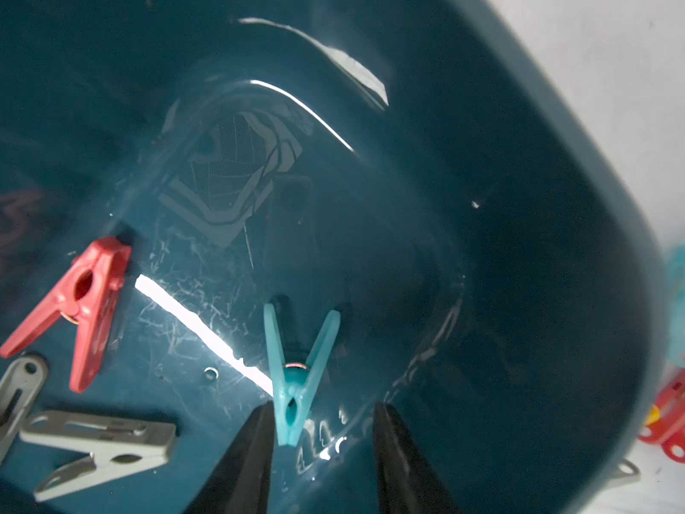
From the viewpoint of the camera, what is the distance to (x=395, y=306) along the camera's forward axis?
0.13m

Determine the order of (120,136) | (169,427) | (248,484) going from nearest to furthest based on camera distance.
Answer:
(248,484) < (120,136) < (169,427)

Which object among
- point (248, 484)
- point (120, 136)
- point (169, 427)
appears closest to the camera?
point (248, 484)

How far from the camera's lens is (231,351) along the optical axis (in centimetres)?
11.7

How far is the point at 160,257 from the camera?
0.350 feet

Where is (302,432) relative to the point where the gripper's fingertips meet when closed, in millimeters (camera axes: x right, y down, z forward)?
(-14, 23, 34)

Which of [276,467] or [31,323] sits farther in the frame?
[276,467]

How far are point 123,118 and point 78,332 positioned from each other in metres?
0.07

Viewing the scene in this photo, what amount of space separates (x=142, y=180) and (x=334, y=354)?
9.9 cm

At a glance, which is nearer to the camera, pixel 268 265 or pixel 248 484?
pixel 248 484

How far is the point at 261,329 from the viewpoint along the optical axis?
118mm

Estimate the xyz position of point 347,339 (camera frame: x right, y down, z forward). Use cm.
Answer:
(0.2, 3.3, 12.5)

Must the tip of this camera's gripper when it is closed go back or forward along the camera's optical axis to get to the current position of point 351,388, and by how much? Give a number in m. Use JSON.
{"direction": "forward", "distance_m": 0.034}

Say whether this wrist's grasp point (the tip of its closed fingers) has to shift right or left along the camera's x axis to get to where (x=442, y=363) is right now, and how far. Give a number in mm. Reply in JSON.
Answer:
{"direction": "right", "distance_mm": 47}

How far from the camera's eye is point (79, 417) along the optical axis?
11.1cm

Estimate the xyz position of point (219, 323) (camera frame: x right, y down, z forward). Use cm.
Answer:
(-5.1, 2.5, 11.5)

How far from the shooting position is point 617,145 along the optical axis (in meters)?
0.13

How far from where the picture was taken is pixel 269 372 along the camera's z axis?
122 millimetres

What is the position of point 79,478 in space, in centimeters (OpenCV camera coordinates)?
(-10.5, 8.2, 10.8)

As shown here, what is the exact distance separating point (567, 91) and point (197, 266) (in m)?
0.17

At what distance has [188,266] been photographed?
109 millimetres

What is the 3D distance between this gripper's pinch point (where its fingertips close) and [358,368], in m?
0.04

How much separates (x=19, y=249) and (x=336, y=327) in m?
0.11

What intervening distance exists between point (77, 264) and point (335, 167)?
99 mm

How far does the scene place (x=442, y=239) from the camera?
12.3 cm

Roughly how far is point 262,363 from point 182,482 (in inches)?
2.46
